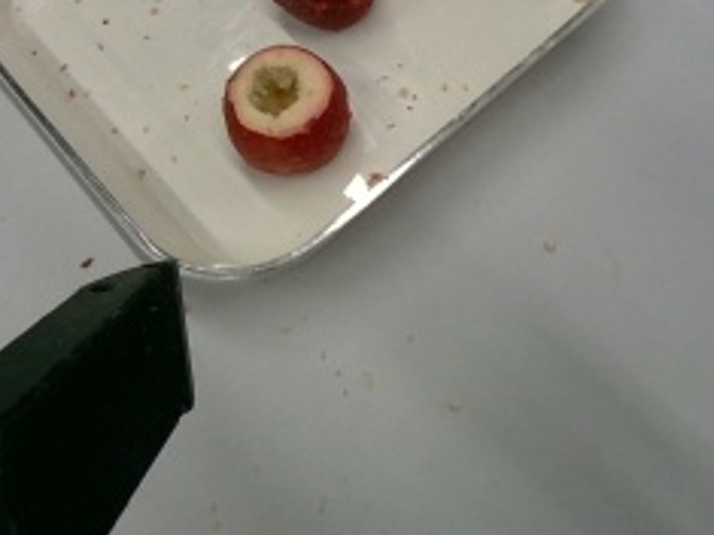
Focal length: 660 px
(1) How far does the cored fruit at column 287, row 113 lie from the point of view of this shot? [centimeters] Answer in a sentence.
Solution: The cored fruit at column 287, row 113 has a depth from the camera of 15.3 cm.
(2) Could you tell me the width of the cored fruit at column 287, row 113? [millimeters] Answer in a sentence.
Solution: The estimated width of the cored fruit at column 287, row 113 is 28 mm.
